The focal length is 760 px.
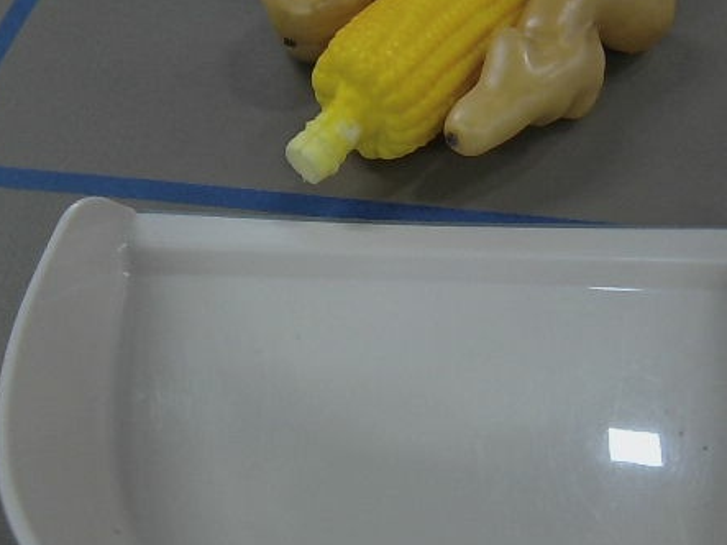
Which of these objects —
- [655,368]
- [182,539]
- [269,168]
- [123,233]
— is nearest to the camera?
[182,539]

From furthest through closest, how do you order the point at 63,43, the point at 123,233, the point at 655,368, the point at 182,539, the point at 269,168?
1. the point at 63,43
2. the point at 269,168
3. the point at 123,233
4. the point at 655,368
5. the point at 182,539

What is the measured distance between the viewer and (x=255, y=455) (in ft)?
0.73

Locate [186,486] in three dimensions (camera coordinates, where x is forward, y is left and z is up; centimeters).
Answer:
(21.9, 5.1, -6.1)

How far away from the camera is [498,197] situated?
28.3 cm

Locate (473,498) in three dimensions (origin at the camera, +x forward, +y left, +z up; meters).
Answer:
(0.214, -0.031, -0.064)

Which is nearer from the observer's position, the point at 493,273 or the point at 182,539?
the point at 182,539

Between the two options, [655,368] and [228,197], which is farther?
[228,197]

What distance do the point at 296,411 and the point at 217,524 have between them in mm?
40

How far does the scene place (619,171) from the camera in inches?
11.41

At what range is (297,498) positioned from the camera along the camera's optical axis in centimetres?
21.6

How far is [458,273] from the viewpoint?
26.0cm

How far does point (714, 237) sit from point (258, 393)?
0.548 ft

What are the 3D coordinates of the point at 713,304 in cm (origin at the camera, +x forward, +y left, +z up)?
(25.2, -11.8, -1.1)

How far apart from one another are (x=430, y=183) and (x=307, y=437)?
0.11 meters

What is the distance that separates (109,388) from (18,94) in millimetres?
152

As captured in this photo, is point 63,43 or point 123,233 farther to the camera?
point 63,43

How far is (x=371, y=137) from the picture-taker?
272 millimetres

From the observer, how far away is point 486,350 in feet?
0.80

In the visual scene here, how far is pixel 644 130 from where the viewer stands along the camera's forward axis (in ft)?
0.99

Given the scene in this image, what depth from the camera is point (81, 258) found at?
0.24 m

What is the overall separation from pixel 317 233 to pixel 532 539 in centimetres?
12.5

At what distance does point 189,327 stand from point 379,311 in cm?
6.2
